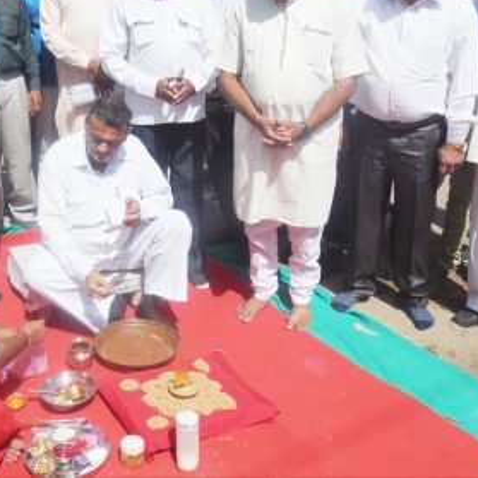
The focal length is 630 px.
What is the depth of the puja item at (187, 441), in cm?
244.1
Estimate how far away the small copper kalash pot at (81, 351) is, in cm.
318.7
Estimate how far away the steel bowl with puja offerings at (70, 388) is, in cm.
289.8
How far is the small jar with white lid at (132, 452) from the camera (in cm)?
248.6
